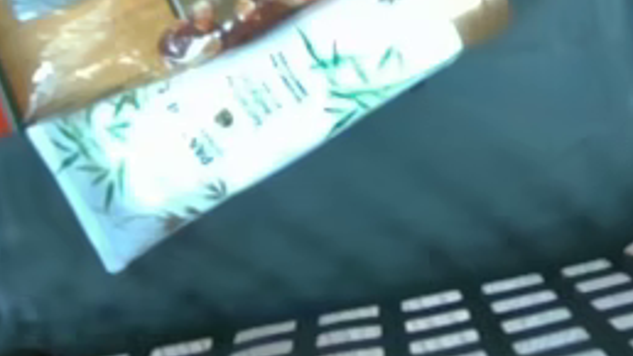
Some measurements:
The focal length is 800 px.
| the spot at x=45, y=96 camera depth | 0.333 m |
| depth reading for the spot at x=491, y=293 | 0.353 m |
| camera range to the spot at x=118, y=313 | 0.388 m |
